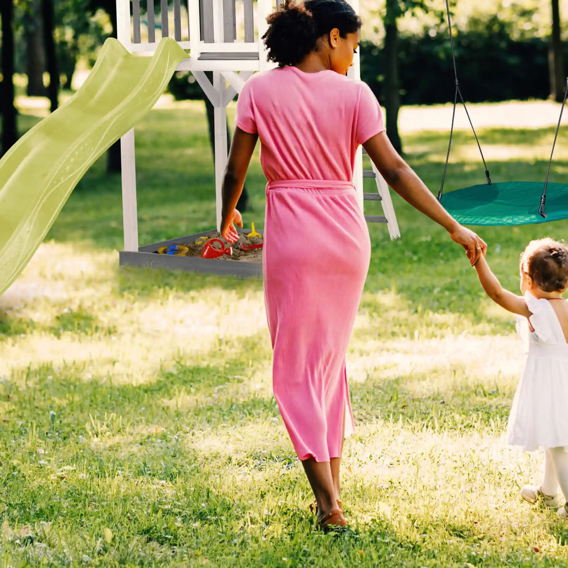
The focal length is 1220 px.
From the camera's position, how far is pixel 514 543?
4.57 metres

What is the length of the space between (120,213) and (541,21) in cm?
1956

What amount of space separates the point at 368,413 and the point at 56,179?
2706 millimetres

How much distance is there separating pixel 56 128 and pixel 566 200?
347cm

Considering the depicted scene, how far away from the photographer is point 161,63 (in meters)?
8.88

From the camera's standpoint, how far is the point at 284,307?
4.65 metres

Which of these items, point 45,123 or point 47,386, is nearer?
point 47,386

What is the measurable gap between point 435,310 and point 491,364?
1.56 m

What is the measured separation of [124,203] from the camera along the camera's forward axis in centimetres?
980

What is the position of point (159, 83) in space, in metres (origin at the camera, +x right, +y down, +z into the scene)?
(-0.89, -1.43, 8.70)

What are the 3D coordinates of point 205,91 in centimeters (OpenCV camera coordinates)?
(-67, -163, 1034)

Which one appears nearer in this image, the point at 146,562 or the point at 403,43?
the point at 146,562

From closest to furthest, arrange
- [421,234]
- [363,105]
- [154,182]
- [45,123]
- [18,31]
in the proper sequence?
[363,105] < [45,123] < [421,234] < [154,182] < [18,31]

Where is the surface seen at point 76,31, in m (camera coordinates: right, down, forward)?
(-5.28, -6.44, 31.18)

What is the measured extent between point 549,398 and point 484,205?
3.39 m

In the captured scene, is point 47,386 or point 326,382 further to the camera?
point 47,386

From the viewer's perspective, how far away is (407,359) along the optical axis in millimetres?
7399

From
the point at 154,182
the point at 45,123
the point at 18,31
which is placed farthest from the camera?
the point at 18,31

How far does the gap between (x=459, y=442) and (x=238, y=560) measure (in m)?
1.59

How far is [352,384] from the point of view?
6875 mm

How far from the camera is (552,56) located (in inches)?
1054

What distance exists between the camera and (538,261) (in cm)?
467

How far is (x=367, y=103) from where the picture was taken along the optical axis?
180 inches
